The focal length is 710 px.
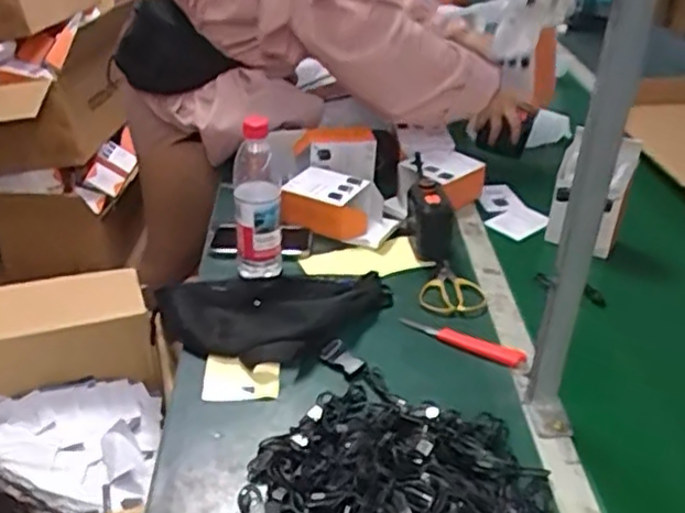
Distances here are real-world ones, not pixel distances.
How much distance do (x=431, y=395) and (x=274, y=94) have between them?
0.673 m

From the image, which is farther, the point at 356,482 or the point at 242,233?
the point at 242,233

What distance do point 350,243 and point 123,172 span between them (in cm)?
130.4

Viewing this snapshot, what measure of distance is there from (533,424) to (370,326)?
0.803 ft

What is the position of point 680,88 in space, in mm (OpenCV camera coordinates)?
(726, -361, 1533)

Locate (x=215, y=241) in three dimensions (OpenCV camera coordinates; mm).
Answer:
(-195, -23, 1094)

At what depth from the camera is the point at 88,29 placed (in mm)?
2068

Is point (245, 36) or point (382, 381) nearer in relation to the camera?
point (382, 381)

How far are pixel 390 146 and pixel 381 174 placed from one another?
0.061 m

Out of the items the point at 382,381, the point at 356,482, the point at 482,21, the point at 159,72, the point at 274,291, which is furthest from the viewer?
the point at 482,21

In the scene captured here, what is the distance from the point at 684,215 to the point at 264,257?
2.263 ft

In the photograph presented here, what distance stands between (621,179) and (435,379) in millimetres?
419

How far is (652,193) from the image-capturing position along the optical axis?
1172 millimetres

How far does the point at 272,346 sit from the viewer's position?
0.840m

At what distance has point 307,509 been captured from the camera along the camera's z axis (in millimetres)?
641

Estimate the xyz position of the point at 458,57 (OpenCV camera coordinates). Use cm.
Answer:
(19.1, -32.6, 116.9)

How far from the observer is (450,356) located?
87.2 cm

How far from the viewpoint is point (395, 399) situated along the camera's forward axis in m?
0.782

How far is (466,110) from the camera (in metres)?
1.237

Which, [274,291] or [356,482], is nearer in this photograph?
[356,482]

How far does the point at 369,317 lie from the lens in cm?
93.2

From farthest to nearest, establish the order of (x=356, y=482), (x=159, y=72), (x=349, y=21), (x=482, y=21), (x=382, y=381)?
(x=482, y=21) → (x=159, y=72) → (x=349, y=21) → (x=382, y=381) → (x=356, y=482)

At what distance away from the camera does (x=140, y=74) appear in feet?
4.078
